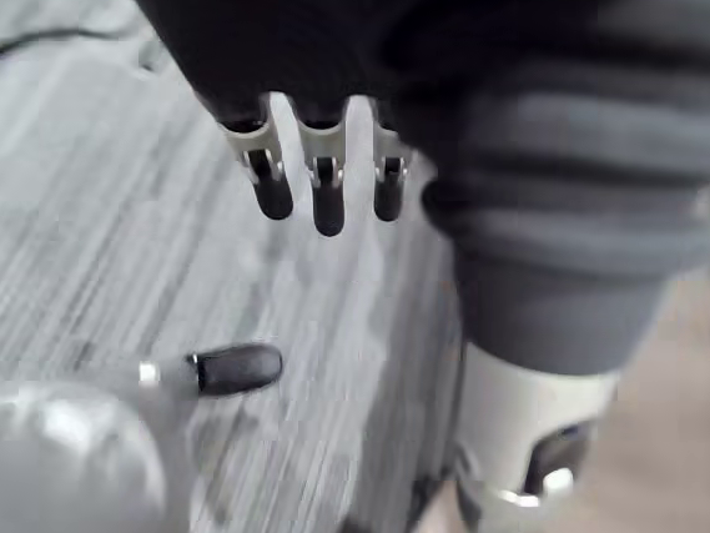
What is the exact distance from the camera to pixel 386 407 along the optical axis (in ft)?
2.050

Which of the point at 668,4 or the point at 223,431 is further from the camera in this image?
the point at 223,431

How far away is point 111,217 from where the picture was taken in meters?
0.637

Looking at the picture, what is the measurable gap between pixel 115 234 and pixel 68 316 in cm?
14.2

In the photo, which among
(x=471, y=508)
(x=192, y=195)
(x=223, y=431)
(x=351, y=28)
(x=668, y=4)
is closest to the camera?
(x=668, y=4)

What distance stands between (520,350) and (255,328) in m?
0.601

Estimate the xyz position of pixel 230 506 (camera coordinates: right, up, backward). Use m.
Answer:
(-0.179, -0.346, -0.546)

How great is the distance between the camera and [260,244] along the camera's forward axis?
0.662 meters

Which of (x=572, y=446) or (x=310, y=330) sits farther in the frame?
(x=310, y=330)

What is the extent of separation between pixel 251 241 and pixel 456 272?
62.7 centimetres

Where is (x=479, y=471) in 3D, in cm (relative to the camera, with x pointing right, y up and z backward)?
(2.6, -4.3, -7.7)

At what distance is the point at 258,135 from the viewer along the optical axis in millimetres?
130

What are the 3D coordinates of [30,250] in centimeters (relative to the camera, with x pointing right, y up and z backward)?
(-49.8, 2.5, -59.9)

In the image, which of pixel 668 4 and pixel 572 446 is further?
pixel 572 446

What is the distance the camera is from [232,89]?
0.093 meters

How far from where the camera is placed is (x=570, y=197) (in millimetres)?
50

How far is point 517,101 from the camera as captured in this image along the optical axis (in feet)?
0.159

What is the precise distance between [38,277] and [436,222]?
0.722 m

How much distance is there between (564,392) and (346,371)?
593mm

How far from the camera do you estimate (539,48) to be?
46mm

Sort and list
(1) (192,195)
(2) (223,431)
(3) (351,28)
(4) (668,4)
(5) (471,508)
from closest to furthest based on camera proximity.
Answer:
(4) (668,4) → (3) (351,28) → (5) (471,508) → (2) (223,431) → (1) (192,195)

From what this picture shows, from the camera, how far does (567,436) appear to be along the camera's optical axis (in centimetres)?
6.6

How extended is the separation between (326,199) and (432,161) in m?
0.118
